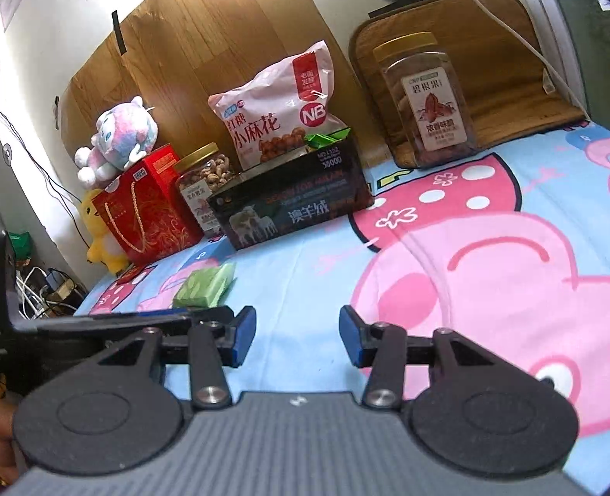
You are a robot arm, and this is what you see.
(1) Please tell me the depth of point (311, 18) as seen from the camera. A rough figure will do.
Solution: about 38 centimeters
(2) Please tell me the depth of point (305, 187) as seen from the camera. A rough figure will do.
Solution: about 33 centimeters
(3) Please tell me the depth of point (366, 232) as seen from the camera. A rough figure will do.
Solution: about 28 centimeters
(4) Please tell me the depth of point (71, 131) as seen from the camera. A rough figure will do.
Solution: about 55 centimeters
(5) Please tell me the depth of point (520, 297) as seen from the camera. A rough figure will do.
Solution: about 14 centimeters
